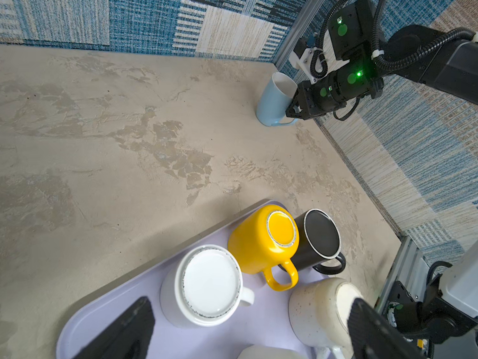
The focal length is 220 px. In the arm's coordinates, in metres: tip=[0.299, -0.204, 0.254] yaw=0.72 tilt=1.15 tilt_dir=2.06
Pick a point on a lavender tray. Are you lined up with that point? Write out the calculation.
Lavender tray: pixel (191, 357)
Spot straight below the gripper: (161, 341)
Gap right in the image ≈ 0.040 m
Gap up in the image ≈ -0.015 m
Image right, in the arm's axes = (cos(yaw), sin(yaw)) = (cos(0.72), sin(0.72)) = (0.752, 0.659)
Image up, in the arm's axes = (-sin(yaw), cos(yaw)) = (-0.659, 0.752)
Move = gap right * image right + gap up * image up = 0.040 * (0.752, 0.659) + (-0.015) * (-0.659, 0.752) = (0.040, 0.015) m
New position = tip + move = (0.299, -0.204) + (0.040, 0.015) = (0.339, -0.189) m
Distance to move = sqrt(0.040^2 + 0.015^2) = 0.043 m
Lined up (within 0.02 m)? 0.043 >= 0.02, so no
